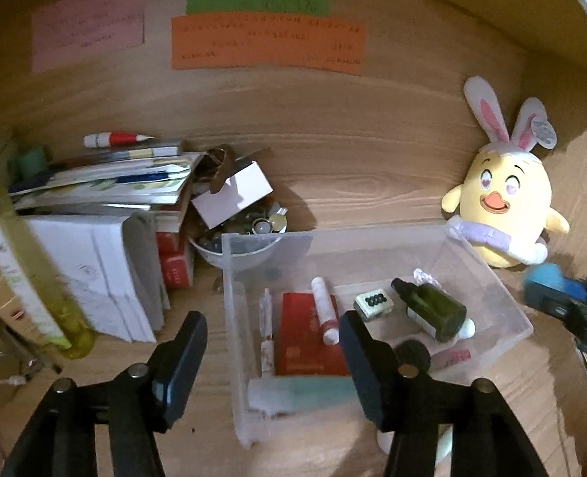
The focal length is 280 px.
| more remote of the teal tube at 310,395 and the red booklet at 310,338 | the red booklet |
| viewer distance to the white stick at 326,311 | 24 centimeters |
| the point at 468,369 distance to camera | 15 centimeters |
